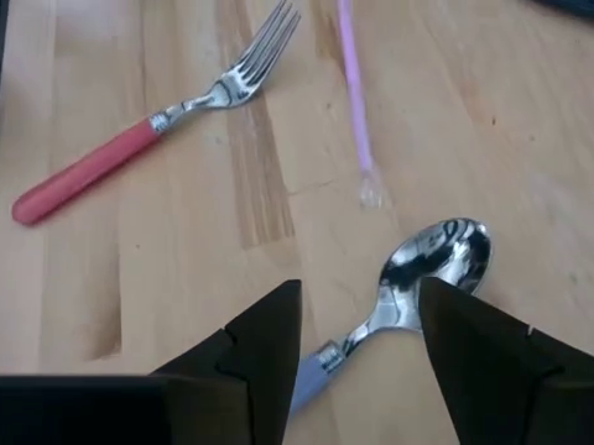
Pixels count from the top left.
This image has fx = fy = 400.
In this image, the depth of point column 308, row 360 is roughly one hundred sixty-seven millimetres.
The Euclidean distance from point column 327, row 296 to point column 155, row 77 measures one hundred seventy-five millimetres.
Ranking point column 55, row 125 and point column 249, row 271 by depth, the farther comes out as point column 55, row 125.
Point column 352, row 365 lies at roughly one hundred sixty-five millimetres from the camera.
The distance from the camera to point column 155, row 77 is two hundred fifty-one millimetres.
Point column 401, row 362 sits one hundred sixty millimetres from the camera.
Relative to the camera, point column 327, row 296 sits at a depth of one hundred seventy-seven millimetres.
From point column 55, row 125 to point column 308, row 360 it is two hundred twenty millimetres.
